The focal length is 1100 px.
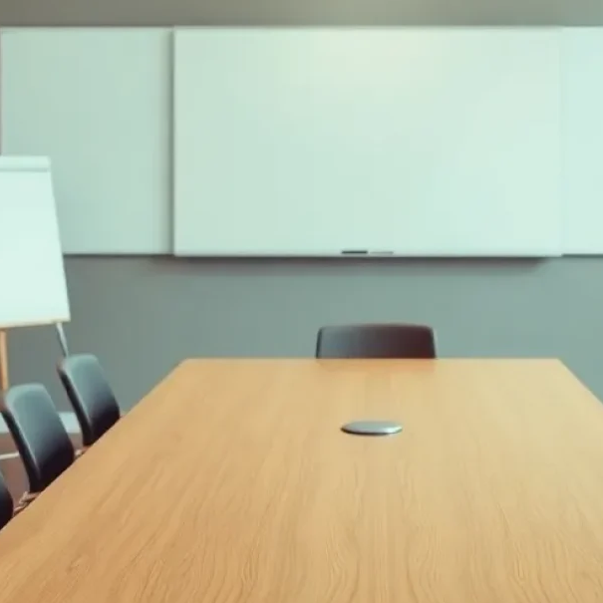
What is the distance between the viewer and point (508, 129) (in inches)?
248

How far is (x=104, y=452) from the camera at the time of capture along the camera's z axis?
2924mm

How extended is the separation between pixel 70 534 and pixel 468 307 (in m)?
4.51

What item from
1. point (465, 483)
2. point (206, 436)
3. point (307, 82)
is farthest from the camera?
point (307, 82)

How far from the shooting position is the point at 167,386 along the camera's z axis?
3.88m

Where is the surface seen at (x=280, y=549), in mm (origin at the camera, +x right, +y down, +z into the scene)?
(-38, 466, 2101)

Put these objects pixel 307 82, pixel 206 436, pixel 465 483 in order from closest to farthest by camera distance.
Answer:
1. pixel 465 483
2. pixel 206 436
3. pixel 307 82

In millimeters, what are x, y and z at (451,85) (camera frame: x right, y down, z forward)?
(874, -1264, 6315)

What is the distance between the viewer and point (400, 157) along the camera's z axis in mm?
6372

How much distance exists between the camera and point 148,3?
645cm

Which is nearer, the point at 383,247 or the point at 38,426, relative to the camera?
the point at 38,426

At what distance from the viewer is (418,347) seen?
186 inches

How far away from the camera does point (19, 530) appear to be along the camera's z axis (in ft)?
7.43

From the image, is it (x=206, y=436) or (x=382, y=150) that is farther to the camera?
(x=382, y=150)

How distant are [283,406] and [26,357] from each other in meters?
3.59

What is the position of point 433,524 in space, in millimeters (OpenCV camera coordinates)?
(268, 452, 2246)

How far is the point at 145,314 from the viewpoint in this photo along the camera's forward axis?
260 inches

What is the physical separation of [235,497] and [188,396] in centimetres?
125

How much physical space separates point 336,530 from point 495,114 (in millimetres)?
4502

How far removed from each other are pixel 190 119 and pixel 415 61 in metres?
1.36

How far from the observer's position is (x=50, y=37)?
6.44 meters

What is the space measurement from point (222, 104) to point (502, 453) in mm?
4009

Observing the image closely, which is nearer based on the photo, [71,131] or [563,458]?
[563,458]
